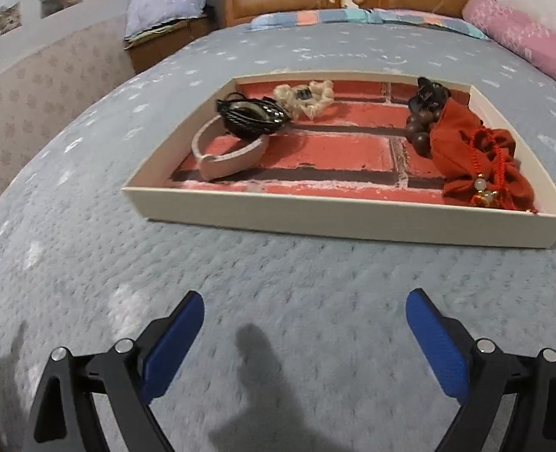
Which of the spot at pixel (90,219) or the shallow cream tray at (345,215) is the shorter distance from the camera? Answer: shallow cream tray at (345,215)
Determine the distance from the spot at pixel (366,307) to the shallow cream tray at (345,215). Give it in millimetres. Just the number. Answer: 51
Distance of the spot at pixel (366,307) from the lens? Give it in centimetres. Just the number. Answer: 12.8
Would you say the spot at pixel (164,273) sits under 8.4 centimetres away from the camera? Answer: no
